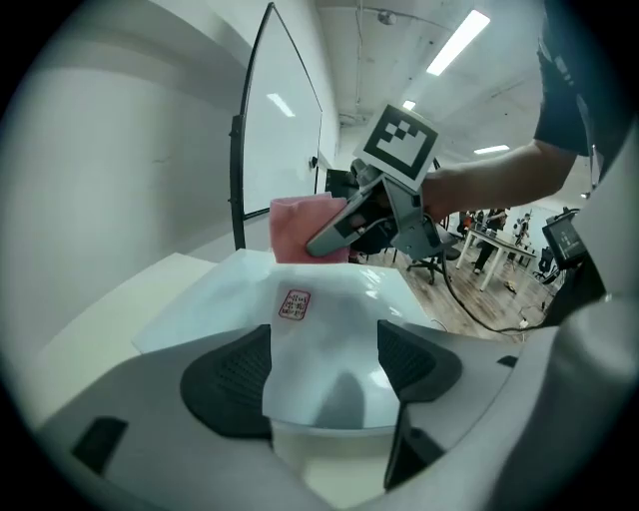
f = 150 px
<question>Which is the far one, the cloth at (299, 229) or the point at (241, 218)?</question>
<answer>the point at (241, 218)</answer>
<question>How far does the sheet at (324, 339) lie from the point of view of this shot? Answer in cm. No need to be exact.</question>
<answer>13 centimeters</answer>
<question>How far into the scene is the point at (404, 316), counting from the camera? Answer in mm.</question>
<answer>161 millimeters</answer>
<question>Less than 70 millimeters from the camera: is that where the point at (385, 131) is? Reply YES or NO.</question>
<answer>NO</answer>
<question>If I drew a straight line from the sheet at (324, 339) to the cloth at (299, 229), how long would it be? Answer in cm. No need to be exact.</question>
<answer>13 centimeters</answer>
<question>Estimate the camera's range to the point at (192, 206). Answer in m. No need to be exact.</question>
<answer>0.51 meters</answer>
